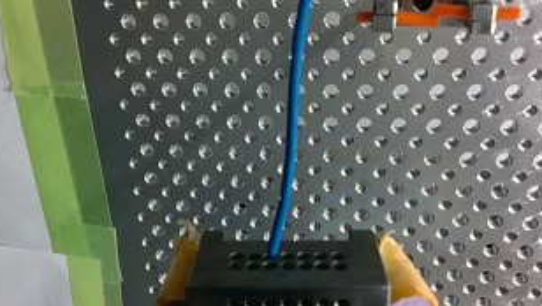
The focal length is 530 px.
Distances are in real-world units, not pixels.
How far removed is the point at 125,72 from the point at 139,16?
3.6 centimetres

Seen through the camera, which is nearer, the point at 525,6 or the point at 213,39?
the point at 525,6

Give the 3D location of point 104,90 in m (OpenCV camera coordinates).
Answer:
(-0.104, -0.039, 0.338)

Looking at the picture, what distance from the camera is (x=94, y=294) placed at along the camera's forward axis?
400 millimetres

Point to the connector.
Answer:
(287, 262)

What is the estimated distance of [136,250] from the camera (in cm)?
37.8

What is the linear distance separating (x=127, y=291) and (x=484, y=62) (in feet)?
0.948

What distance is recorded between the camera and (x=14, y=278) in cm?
41.0

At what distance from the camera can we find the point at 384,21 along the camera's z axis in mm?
137

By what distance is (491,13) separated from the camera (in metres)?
0.132

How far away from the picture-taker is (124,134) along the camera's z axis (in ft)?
1.137

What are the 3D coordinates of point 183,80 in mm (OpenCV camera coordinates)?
(-53, -44, 326)

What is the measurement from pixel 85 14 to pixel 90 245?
16.2 centimetres

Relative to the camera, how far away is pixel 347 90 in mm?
310

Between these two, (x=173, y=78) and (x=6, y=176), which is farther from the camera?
(x=6, y=176)

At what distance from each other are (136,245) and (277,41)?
17.7cm

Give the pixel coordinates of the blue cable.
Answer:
[296,106]

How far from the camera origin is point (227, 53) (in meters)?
0.315

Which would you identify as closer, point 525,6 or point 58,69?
point 525,6
